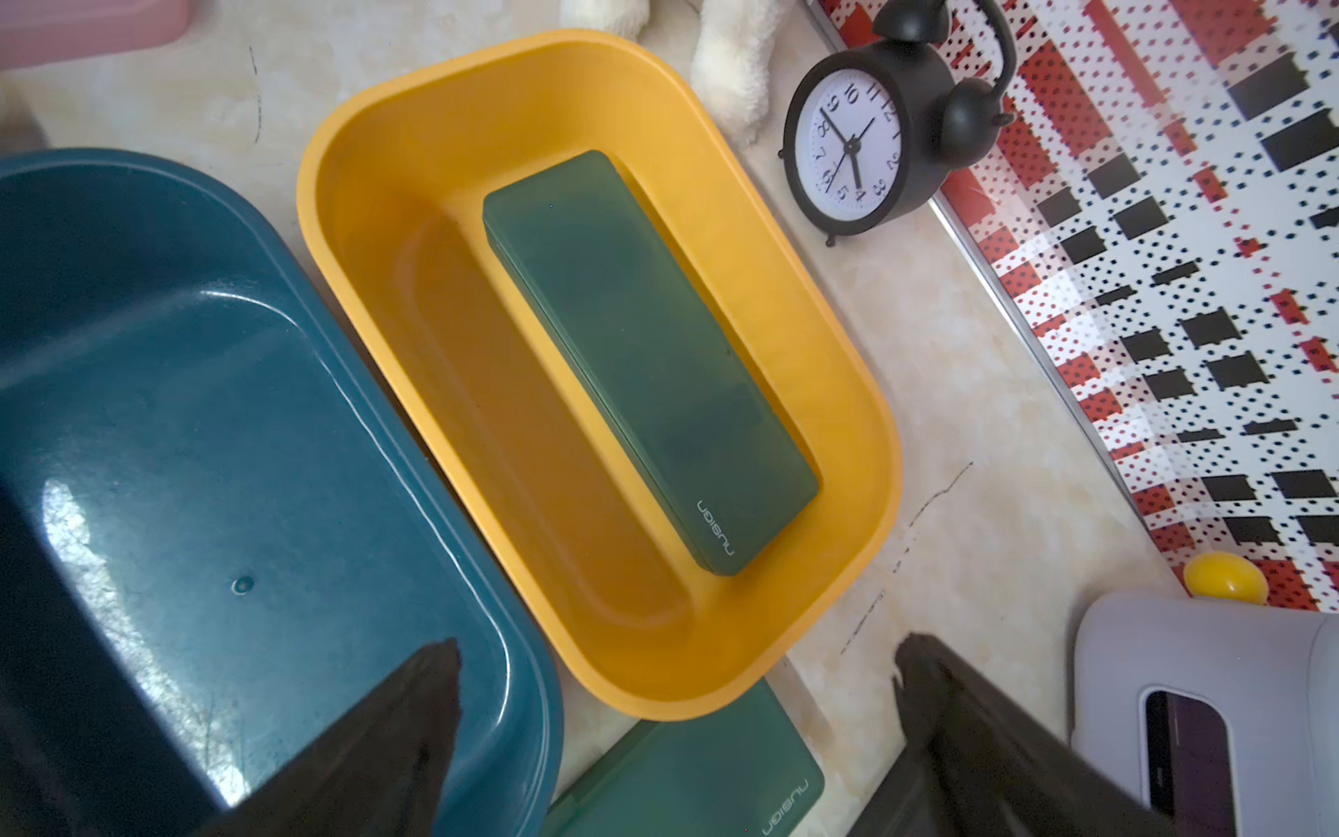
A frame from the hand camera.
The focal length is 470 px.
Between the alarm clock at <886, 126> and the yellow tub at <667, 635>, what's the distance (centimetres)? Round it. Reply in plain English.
About 26 centimetres, straight-line.

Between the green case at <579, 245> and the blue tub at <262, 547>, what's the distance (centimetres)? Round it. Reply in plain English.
About 18 centimetres, straight-line.

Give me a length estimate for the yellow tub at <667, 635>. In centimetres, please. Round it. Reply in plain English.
25 centimetres or so.

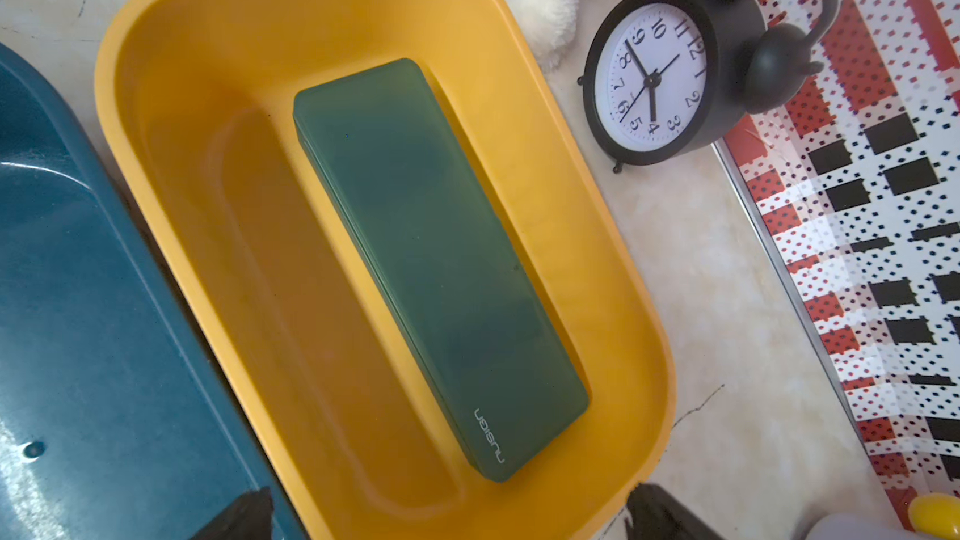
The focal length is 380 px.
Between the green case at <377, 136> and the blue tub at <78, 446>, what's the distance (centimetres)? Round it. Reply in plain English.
About 18 centimetres, straight-line.

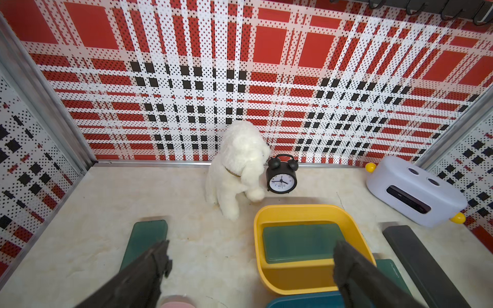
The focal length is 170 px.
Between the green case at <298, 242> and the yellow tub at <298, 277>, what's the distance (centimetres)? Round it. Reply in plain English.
About 6 centimetres, straight-line.

